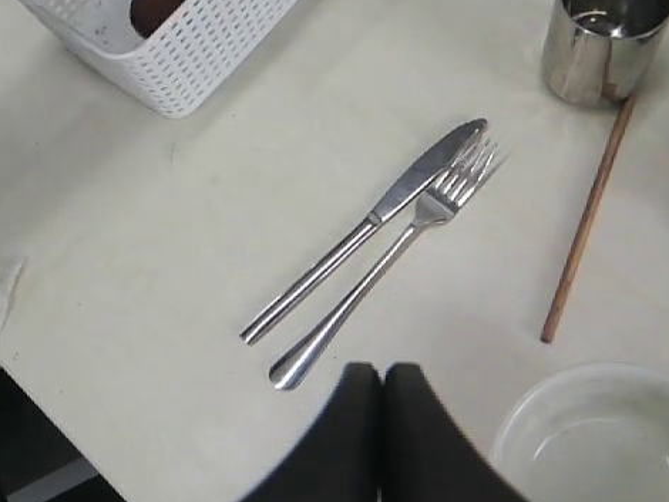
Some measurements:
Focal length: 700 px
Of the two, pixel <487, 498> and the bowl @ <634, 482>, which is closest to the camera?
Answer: Depth-wise, of pixel <487, 498> and the bowl @ <634, 482>, the nearer is pixel <487, 498>.
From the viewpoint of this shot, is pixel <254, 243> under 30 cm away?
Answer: No
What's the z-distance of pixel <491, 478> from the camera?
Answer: In camera coordinates, pixel <491, 478> has a depth of 8.1 cm.
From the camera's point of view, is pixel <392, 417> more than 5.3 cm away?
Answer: Yes
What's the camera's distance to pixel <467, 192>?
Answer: In camera coordinates, pixel <467, 192> has a depth of 44.7 cm.
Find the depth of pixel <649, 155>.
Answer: From where the picture was taken, pixel <649, 155> is about 43.9 cm away.
